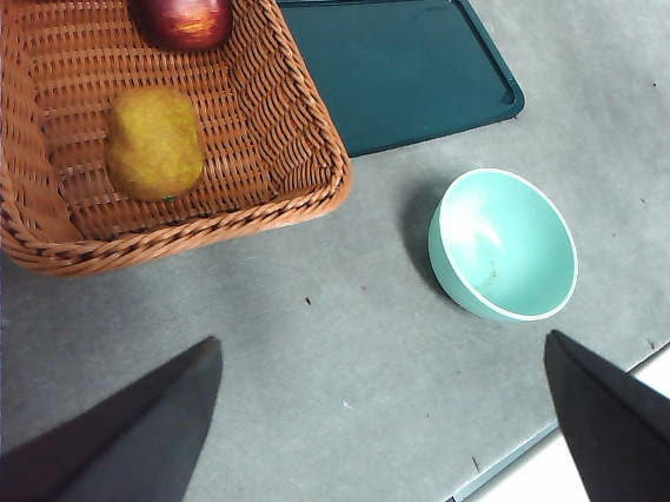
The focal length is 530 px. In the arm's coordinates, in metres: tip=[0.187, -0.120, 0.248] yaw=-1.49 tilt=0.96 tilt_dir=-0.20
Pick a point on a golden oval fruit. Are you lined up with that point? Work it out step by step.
Golden oval fruit: pixel (154, 143)
Where the gripper would land if lowered straight down: (239, 470)
Offset right in the picture ≈ -0.080 m
Offset up in the picture ≈ 0.160 m
Picture right, in the arm's axes = (cos(yaw), sin(yaw)) = (cos(-1.49), sin(-1.49)) = (0.081, -0.997)
Picture up, in the arm's axes = (-sin(yaw), cos(yaw)) = (0.997, 0.081)
Move = offset right * picture right + offset up * picture up = -0.080 * (0.081, -0.997) + 0.160 * (0.997, 0.081) = (0.153, 0.093) m
Target = tip + move = (0.187, -0.120) + (0.153, 0.093) = (0.340, -0.027) m
Length of the move = sqrt(0.153^2 + 0.093^2) = 0.179 m
Lined up (within 0.02 m)? 0.179 >= 0.02, so no
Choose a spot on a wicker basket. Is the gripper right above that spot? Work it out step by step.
Wicker basket: pixel (296, 101)
Where the gripper would land if lowered straight down: (239, 470)
Offset right in the picture ≈ -0.003 m
Offset up in the picture ≈ 0.223 m
Picture right, in the arm's axes = (cos(yaw), sin(yaw)) = (cos(-1.49), sin(-1.49)) = (0.081, -0.997)
Picture up, in the arm's axes = (-sin(yaw), cos(yaw)) = (0.997, 0.081)
Move = offset right * picture right + offset up * picture up = -0.003 * (0.081, -0.997) + 0.223 * (0.997, 0.081) = (0.222, 0.021) m
Target = tip + move = (0.187, -0.120) + (0.222, 0.021) = (0.409, -0.099) m
Length of the move = sqrt(0.222^2 + 0.021^2) = 0.223 m
Lined up (within 0.02 m)? 0.223 >= 0.02, so no
